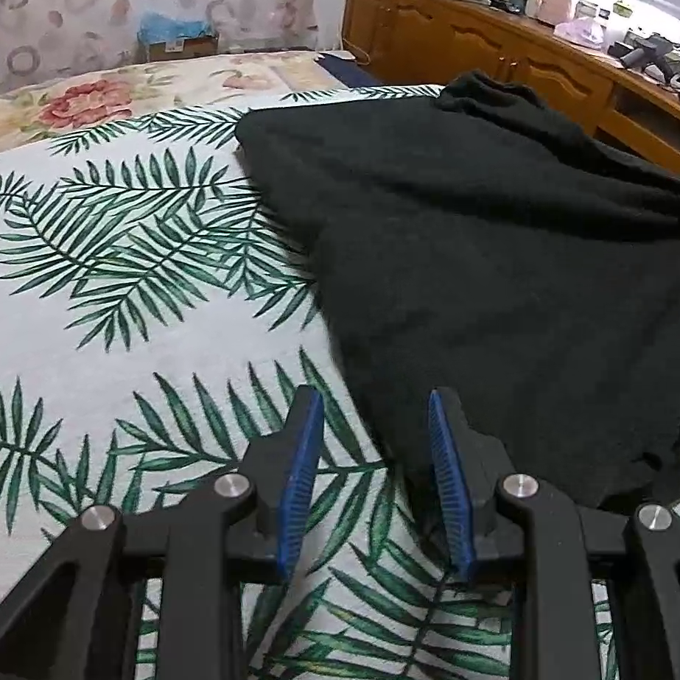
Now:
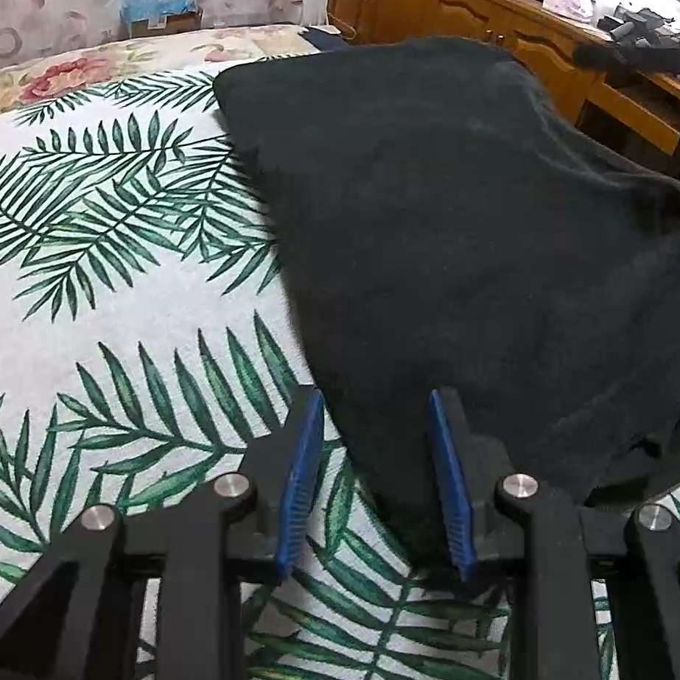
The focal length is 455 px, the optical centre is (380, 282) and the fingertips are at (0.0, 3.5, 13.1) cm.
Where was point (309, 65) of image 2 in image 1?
[341, 108]
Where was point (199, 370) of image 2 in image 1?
[251, 399]
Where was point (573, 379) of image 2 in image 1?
[583, 396]
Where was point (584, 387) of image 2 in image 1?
[593, 403]
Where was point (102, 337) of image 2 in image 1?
[157, 367]
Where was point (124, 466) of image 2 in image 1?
[184, 486]
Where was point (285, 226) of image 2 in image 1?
[322, 266]
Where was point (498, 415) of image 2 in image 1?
[510, 429]
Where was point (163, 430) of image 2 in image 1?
[221, 454]
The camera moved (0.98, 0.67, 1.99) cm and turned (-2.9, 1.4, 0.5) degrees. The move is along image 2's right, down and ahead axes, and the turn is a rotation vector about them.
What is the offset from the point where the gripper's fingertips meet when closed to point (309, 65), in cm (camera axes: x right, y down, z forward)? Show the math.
Same point in image 1: (341, 108)
Lens distortion: too large to triangulate
Estimated depth ≈ 28.3 cm
Right of the camera ≈ -4.9 cm
Down from the camera ≈ -14.8 cm
Offset = (right, down, depth) - fingertips = (-4.9, -14.8, 28.3) - (0.0, 3.5, 13.1) = (-4.9, -18.3, 15.2) cm
Would closing now pinch that exact spot? no
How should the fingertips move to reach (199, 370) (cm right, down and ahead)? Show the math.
Same point in image 1: (251, 399)
Lens distortion: too large to triangulate
Estimated depth ≈ 14.9 cm
Right of the camera ≈ -6.4 cm
Down from the camera ≈ 3.1 cm
Offset = (right, down, depth) - fingertips = (-6.4, 3.1, 14.9) - (0.0, 3.5, 13.1) = (-6.4, -0.4, 1.8) cm
Would closing now pinch that exact spot? no
